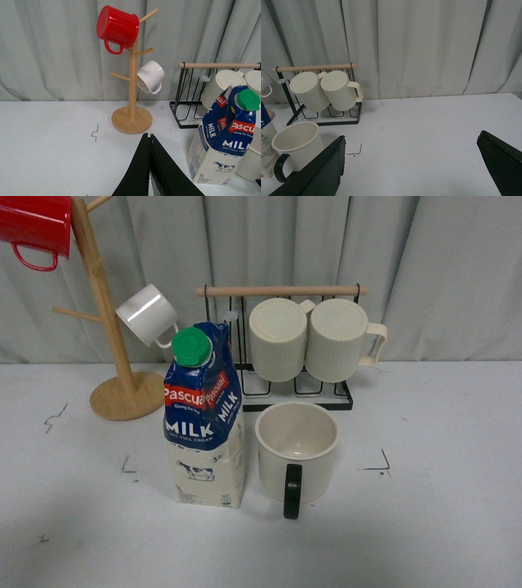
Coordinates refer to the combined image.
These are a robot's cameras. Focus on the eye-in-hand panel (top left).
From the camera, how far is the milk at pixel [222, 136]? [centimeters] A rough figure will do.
25
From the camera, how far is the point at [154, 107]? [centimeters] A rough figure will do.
57
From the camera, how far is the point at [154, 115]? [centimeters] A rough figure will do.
53
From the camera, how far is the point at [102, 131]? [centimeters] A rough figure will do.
46
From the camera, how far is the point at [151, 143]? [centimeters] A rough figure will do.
9
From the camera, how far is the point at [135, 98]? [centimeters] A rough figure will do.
45
